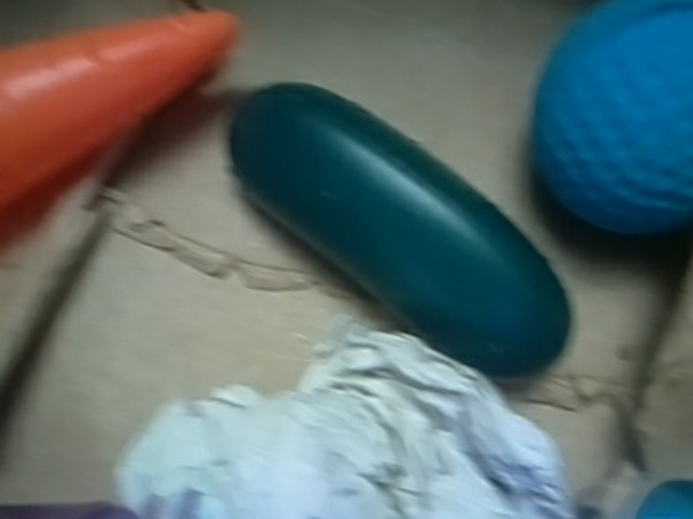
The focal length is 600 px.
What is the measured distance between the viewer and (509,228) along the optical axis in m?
0.096

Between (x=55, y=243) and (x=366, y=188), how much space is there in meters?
0.057

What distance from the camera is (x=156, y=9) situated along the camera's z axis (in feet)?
0.398

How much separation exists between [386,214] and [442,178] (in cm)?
1.1

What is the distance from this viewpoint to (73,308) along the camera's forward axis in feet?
0.356

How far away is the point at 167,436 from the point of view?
7.6 cm

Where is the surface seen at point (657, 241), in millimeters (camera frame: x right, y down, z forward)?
(60, -4, 114)

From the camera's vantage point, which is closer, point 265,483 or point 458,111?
point 265,483

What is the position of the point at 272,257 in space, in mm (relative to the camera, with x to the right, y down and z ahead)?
(-14, 0, 113)

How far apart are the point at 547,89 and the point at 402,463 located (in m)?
0.064

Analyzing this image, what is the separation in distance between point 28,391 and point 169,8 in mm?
77

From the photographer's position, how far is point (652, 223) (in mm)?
96

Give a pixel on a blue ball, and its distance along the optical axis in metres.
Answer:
[657, 109], 0.085 metres

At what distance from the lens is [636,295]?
4.39 inches

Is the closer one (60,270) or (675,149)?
(675,149)

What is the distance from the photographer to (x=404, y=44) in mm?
125

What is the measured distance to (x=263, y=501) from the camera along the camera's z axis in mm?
69

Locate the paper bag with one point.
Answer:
[178,326]

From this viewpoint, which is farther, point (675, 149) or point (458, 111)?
point (458, 111)

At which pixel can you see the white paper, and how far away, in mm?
[368,516], 69 mm
